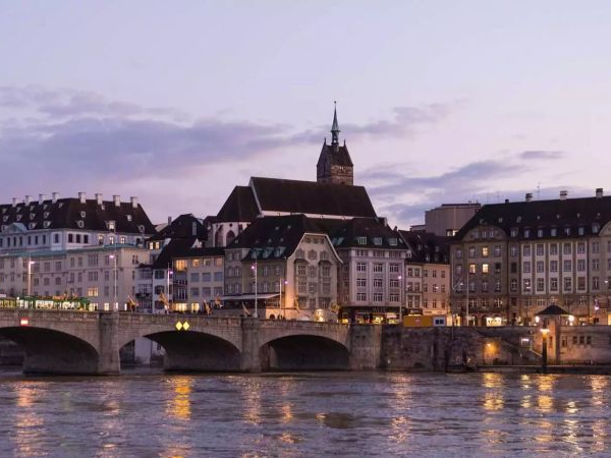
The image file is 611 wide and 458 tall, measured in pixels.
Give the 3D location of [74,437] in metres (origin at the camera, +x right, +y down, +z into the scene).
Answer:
(-7.55, 6.82, 45.69)

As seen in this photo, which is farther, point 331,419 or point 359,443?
point 331,419

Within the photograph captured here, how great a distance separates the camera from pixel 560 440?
47.0m

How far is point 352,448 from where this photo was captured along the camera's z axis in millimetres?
43493

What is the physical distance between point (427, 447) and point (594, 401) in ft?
91.8

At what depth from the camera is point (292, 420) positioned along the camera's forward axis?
55.0m

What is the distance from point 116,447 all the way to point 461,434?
13259 mm

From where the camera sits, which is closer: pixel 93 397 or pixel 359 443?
pixel 359 443

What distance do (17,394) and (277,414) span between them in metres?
18.2

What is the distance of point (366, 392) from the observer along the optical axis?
78.6 m

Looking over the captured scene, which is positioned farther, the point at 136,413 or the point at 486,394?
the point at 486,394

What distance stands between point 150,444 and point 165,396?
27.7m

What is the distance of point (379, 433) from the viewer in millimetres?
49713

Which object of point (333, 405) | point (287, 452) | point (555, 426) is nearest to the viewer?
point (287, 452)

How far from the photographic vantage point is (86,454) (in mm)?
39877

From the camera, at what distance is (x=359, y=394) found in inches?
3001

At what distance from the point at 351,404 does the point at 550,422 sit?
1393 centimetres

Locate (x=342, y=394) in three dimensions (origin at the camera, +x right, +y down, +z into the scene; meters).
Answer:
(2.01, 8.97, 76.02)

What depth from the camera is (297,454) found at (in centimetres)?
4095

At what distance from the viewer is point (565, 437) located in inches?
1901

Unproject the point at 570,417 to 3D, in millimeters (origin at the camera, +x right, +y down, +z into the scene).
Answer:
(10941, 7795, 58097)

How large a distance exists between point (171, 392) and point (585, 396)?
22.0 meters

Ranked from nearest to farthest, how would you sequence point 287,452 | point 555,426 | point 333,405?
point 287,452 → point 555,426 → point 333,405
